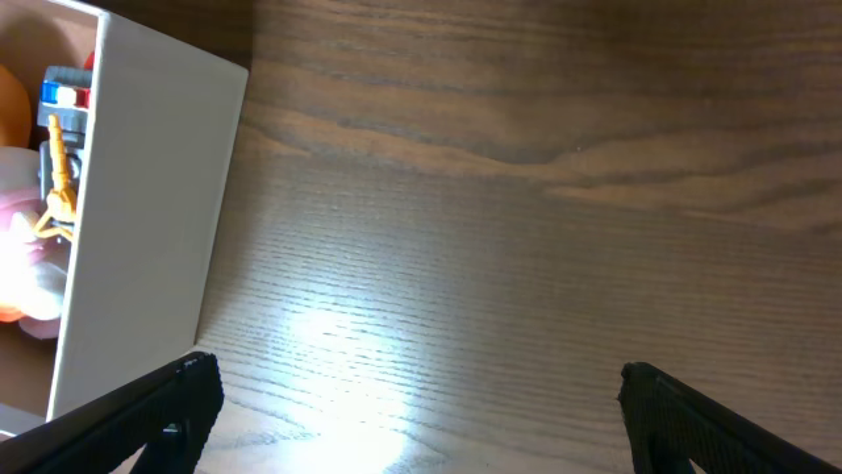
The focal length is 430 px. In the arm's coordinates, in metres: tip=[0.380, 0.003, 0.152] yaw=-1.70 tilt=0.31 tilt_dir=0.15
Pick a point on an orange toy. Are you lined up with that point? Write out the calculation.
Orange toy: at (19, 117)
Where the gripper would land: (442, 256)
Offset right in the image ≈ -0.246 m
Offset up in the image ≈ 0.081 m
Image right, in the arm's axes = (cos(yaw), sin(yaw)) = (cos(-1.70), sin(-1.70)) = (-0.129, -0.992)
Image up, in the arm's axes = (-sin(yaw), cos(yaw)) = (0.992, -0.129)
Move = offset right × image right + offset up × image up = -0.246 × (-0.129, -0.992) + 0.081 × (0.992, -0.129) = (0.112, 0.234) m
New position = tip + move = (0.380, 0.003) + (0.112, 0.234) = (0.492, 0.237) m
Length of the move = √(0.112² + 0.234²) = 0.259 m
Lined up (within 0.02 m)? 0.259 ≥ 0.02, so no
